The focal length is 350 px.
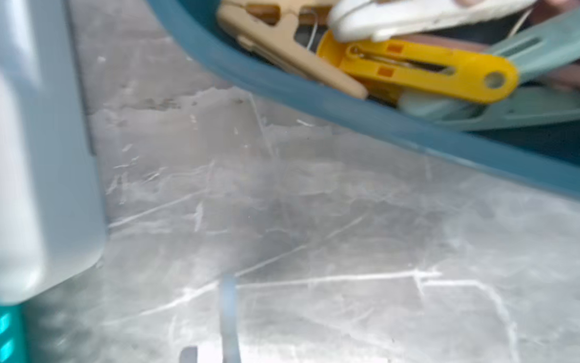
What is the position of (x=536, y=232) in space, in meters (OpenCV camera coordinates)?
(0.085, 0.017, 0.150)

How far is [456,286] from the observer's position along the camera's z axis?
149mm

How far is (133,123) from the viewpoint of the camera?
0.14 metres

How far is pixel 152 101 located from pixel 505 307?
0.504 ft

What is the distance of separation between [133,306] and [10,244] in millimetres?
60

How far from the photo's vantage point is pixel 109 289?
0.14m

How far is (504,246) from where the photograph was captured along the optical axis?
0.490 feet

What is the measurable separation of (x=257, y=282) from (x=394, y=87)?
8.4 centimetres

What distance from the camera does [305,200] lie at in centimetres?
14.4

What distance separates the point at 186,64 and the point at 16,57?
2.41 inches

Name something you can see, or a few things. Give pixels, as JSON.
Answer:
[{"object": "dark blue bin", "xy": [264, 87]}, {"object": "white clothespin", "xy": [229, 343]}]

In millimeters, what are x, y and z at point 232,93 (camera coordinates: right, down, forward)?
(-24, -33, 141)

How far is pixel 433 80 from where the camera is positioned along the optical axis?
0.381 ft

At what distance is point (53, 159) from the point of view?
110mm

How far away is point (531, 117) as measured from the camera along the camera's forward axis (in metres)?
0.13

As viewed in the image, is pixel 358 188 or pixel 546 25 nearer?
pixel 546 25

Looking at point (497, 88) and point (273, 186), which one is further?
point (273, 186)
